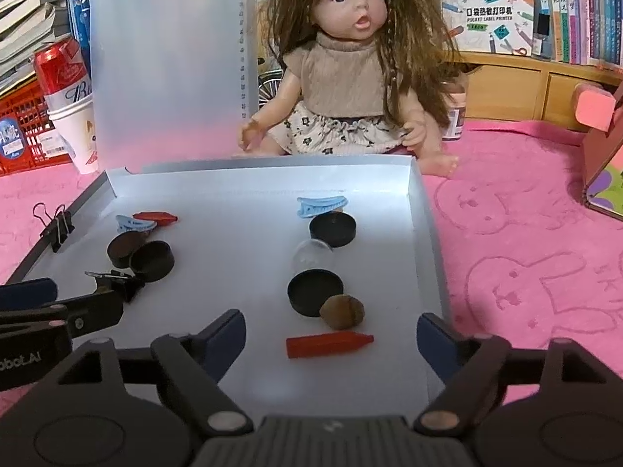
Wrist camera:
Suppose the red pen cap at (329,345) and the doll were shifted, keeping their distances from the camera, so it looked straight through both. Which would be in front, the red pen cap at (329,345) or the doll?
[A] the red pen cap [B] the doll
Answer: [A] the red pen cap
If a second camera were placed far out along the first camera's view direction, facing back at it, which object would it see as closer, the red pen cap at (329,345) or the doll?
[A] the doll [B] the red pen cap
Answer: [A] the doll
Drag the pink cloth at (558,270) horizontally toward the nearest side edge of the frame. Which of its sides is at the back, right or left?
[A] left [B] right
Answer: [A] left
